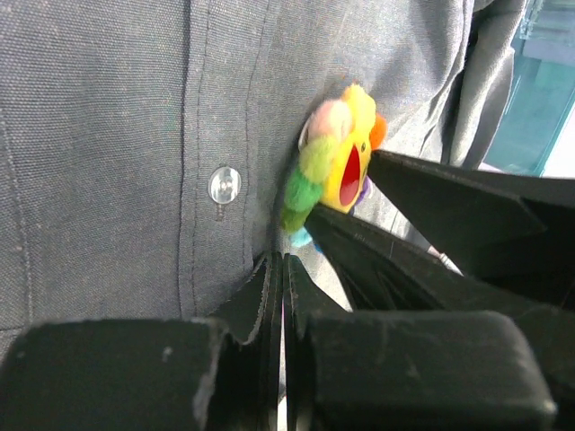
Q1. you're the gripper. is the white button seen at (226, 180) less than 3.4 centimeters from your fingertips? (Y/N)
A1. N.

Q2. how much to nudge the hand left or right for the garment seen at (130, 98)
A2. The lateral move that lines the hand up with the garment seen at (130, 98) is 1.2 inches to the left.

